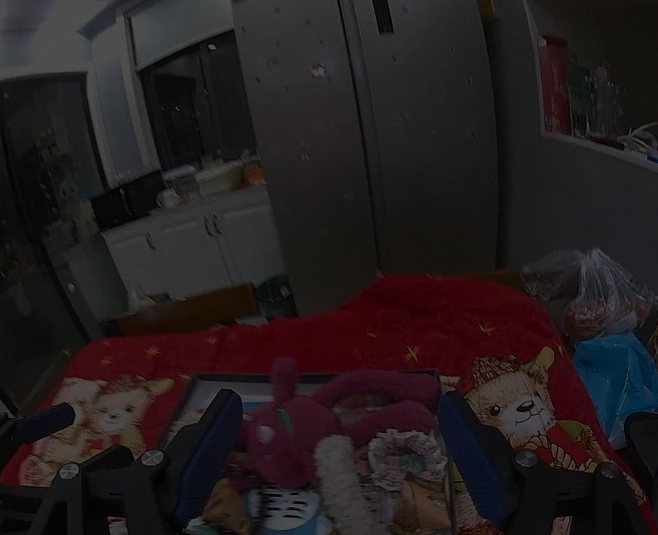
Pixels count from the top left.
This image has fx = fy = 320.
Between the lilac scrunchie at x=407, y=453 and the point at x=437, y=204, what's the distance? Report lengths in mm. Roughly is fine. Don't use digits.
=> One thousand forty-four millimetres.
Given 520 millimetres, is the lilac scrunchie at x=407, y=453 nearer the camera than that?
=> Yes.
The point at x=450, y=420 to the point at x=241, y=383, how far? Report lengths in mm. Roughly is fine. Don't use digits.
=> Three hundred thirty-three millimetres.
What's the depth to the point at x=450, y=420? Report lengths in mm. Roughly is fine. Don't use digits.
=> Ninety-eight millimetres.
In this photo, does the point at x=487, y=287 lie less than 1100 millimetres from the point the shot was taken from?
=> Yes.
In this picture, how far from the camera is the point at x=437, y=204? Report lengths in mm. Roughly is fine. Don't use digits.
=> One thousand one hundred fifty-seven millimetres.
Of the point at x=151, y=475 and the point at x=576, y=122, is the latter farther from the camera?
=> Yes.
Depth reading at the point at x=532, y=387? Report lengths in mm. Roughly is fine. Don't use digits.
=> Two hundred eighty-six millimetres.
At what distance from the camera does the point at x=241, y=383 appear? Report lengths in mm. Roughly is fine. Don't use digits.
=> Three hundred seventy-seven millimetres.
